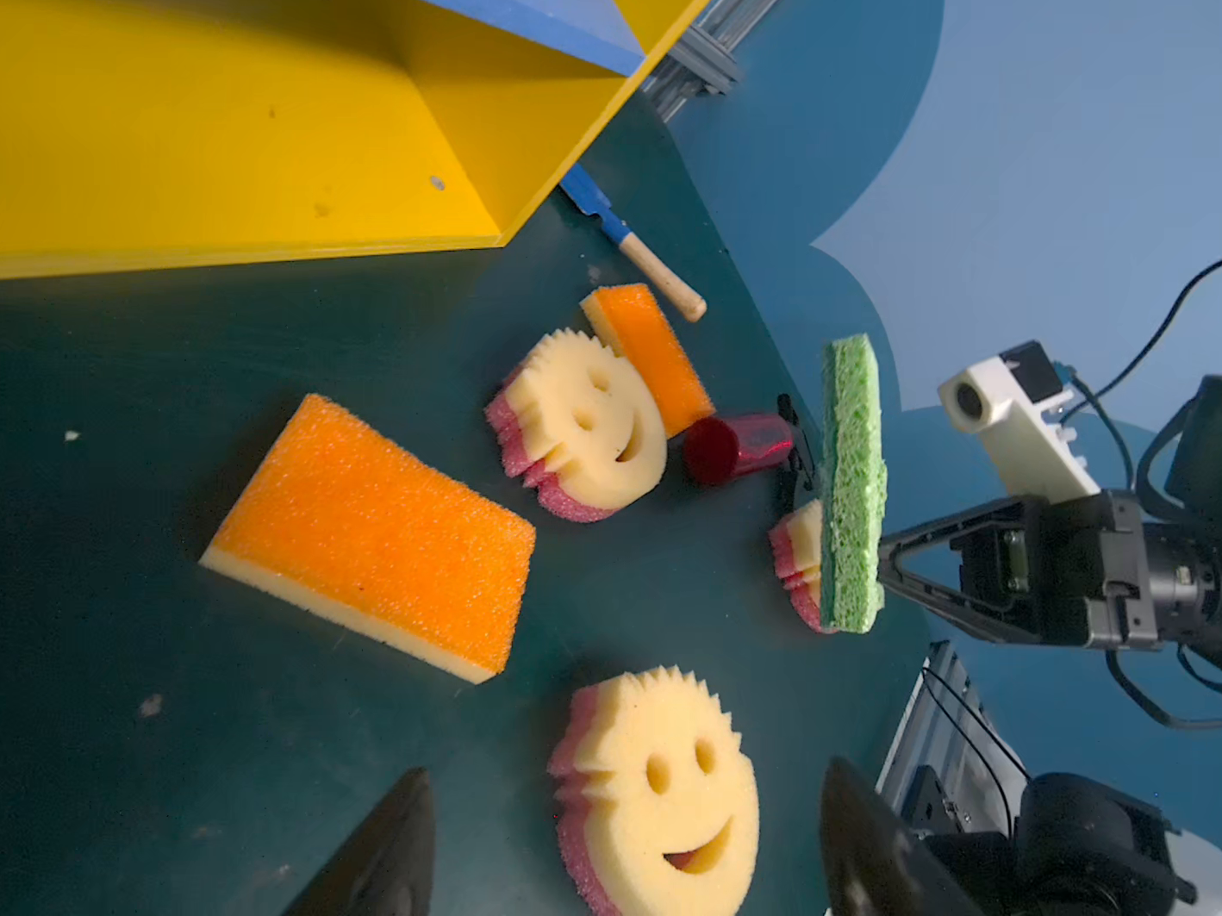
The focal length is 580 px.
If something were placed exactly halfway between the wooden handle and the orange sponge at [350, 530], would it appear to the right of the wooden handle?
A: yes
B: no

B: no

Sliding the green sponge at [856, 472] straight sideways out of the frame, which way is the longer trip, left or right?
A: left
B: right

A: left

If someone denied that the wooden handle is nearer the camera than the orange sponge at [350, 530], would they be right or wrong?
A: wrong
B: right

B: right

If the gripper were directly over the orange sponge at [350, 530] but should be over the wooden handle, which way should it shift to correct the error, left or right?
A: right
B: left

A: right

If the green sponge at [856, 472] and the wooden handle swapped places, would the green sponge at [856, 472] look smaller to the camera afterward?
A: yes
B: no

A: yes

If an object at the centre and the green sponge at [856, 472] were listed from left to right, would the green sponge at [856, 472] be listed after or before the centre object?
A: after
B: before

A: after

